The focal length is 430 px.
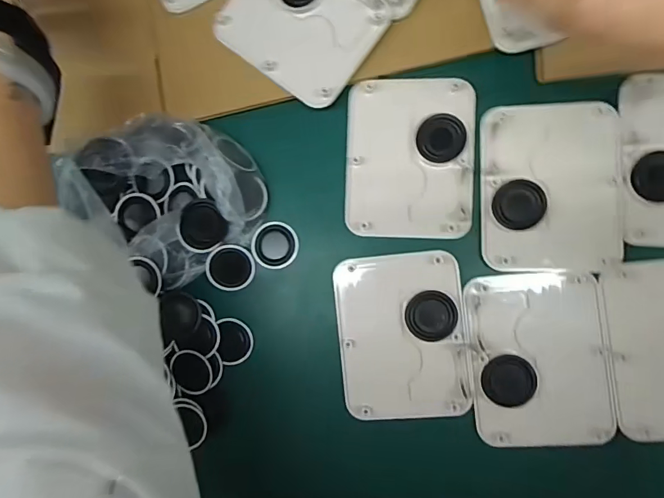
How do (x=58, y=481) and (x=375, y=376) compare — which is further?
(x=375, y=376)

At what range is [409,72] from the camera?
350mm

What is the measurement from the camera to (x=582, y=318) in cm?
32.7

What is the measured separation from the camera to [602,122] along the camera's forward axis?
1.084ft

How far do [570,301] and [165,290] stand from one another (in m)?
0.316

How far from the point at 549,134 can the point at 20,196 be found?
0.366 meters

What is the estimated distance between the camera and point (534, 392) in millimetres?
326

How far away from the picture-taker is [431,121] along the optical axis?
0.340 metres

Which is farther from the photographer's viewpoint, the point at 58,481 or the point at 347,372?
the point at 347,372

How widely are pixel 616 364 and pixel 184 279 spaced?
337 mm

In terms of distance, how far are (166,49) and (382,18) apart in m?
0.186

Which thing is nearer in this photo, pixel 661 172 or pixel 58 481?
pixel 58 481

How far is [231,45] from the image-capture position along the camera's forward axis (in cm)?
35.5

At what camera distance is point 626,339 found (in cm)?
32.3

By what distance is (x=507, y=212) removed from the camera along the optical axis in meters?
0.332

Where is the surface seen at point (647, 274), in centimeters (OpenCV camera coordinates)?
(22.7, 1.9, 32.1)

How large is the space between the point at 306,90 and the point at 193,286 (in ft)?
0.608

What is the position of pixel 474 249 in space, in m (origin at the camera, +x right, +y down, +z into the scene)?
(0.111, 0.000, 0.340)

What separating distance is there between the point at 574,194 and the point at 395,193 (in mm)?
132

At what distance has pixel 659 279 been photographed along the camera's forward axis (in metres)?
0.320

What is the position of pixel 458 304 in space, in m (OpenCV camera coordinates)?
(0.097, 0.043, 0.335)
